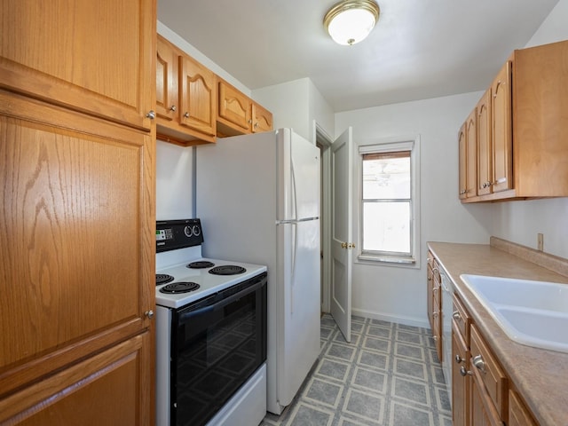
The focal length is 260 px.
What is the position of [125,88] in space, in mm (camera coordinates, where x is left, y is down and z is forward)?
(568, -447, 941)

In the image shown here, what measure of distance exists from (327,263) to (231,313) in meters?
2.06

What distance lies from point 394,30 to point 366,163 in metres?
1.58

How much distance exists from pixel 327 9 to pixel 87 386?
2086mm

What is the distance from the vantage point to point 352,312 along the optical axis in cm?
321

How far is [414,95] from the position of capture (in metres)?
2.79

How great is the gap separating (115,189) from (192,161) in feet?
3.57

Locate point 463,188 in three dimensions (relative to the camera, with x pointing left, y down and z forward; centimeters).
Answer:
(-171, -23, 249)

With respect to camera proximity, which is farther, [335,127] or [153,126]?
[335,127]

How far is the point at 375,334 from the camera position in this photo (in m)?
2.75

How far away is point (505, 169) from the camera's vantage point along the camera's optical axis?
141 cm

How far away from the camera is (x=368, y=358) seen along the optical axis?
2.28m

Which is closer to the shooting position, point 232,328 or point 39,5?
point 39,5

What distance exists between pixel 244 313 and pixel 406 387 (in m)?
1.41

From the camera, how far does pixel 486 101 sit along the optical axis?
1.74m

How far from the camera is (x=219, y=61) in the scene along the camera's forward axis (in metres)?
2.13

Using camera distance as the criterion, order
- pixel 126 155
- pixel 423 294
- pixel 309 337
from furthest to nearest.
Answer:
pixel 423 294, pixel 309 337, pixel 126 155

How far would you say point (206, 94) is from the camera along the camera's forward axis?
1.68m

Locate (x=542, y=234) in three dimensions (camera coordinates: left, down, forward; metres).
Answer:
(-1.74, 0.15, 1.76)

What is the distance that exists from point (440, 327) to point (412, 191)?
1.53 m

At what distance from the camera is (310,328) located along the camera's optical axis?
2.04 meters

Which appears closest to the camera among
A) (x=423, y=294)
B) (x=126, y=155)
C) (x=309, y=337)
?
(x=126, y=155)

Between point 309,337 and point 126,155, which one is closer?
point 126,155
